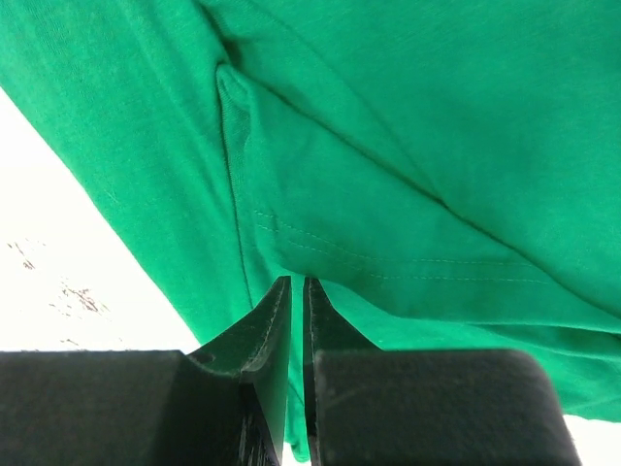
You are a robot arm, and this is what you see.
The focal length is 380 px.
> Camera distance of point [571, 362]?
Its depth is about 15.4cm.
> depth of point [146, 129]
It's roughly 13.4cm from the lens.
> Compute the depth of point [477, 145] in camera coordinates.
Roughly 12.0cm from the viewpoint.
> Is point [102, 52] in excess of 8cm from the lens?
yes
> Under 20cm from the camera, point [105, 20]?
yes
